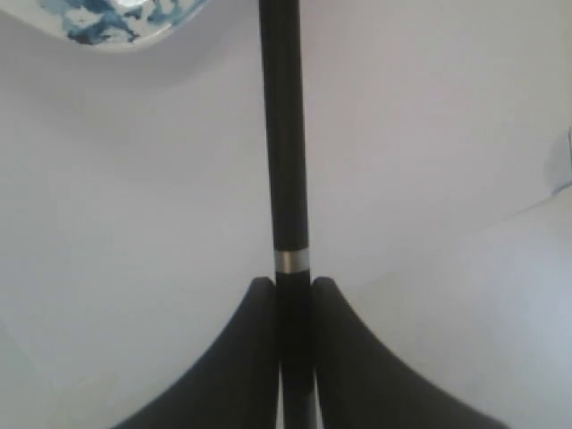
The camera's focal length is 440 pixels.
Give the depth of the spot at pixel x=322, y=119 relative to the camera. 20.5 centimeters
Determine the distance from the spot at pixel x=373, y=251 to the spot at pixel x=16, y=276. 16.8 centimeters
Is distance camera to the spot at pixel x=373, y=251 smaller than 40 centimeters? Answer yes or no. yes
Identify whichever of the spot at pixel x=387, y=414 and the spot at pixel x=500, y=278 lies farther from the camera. the spot at pixel x=500, y=278
